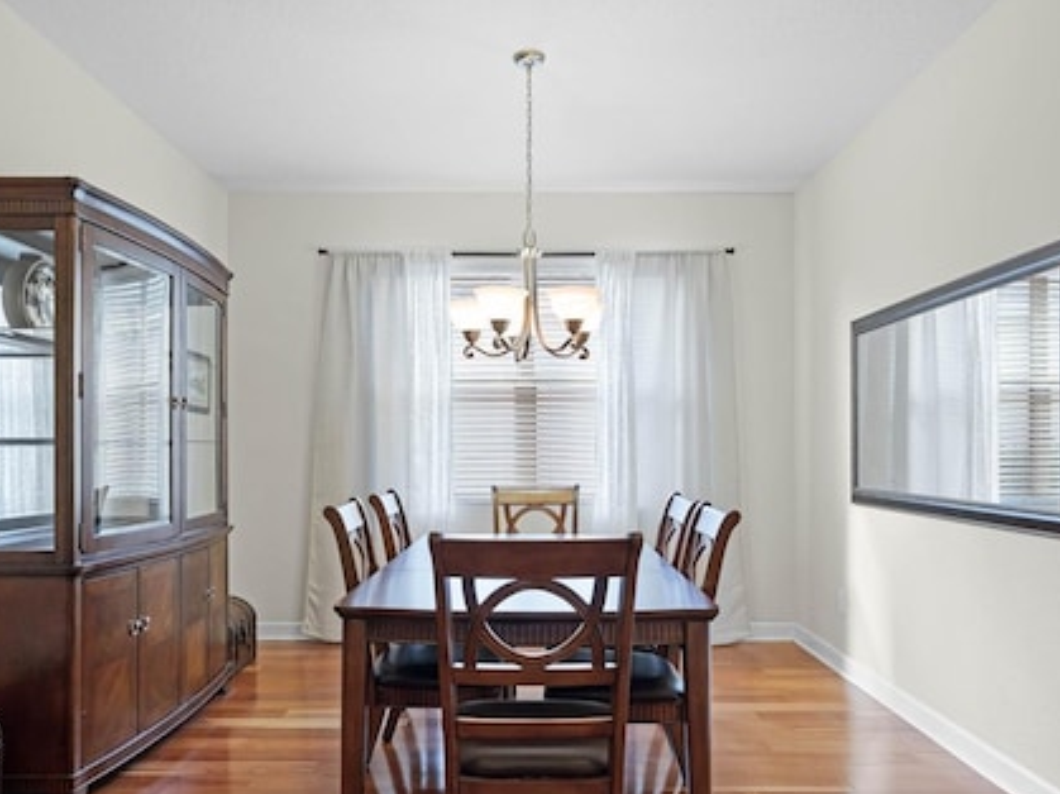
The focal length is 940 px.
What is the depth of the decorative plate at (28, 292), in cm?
306.4
